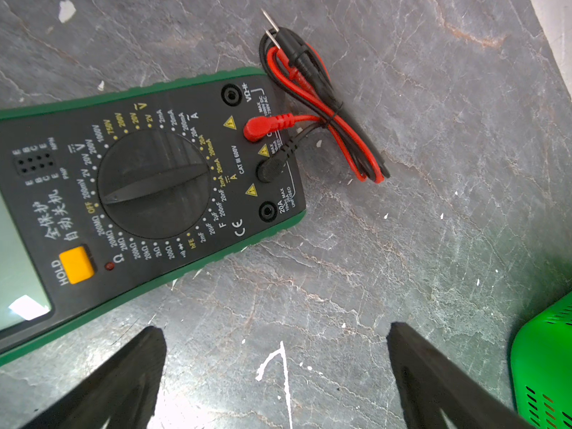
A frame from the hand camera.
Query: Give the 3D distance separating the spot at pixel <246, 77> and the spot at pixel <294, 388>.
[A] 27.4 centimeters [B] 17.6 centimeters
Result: [B]
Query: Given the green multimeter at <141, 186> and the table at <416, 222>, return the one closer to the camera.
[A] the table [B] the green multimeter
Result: [B]
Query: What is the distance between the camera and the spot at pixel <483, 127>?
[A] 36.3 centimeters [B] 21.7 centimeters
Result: [B]
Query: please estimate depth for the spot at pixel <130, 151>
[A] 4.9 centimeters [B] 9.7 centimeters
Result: [B]
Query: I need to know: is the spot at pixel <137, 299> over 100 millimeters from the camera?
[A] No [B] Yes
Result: [B]
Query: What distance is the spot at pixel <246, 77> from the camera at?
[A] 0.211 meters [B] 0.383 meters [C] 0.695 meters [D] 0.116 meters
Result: [D]
